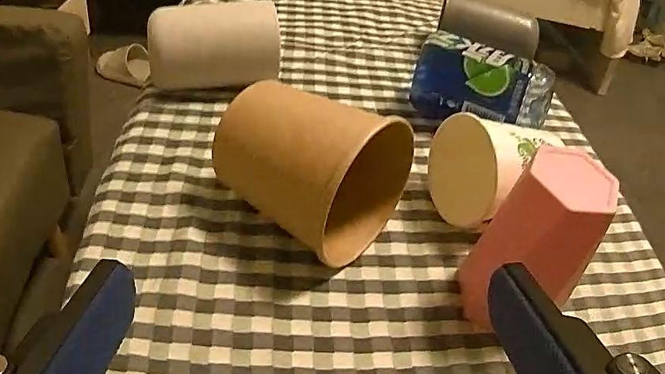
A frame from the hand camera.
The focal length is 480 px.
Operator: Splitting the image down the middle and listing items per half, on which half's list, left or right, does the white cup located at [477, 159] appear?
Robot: right
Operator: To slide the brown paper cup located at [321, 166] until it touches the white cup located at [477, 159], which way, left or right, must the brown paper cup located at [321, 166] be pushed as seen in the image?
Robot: right
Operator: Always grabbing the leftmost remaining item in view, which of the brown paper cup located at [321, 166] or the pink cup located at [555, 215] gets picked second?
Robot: the pink cup
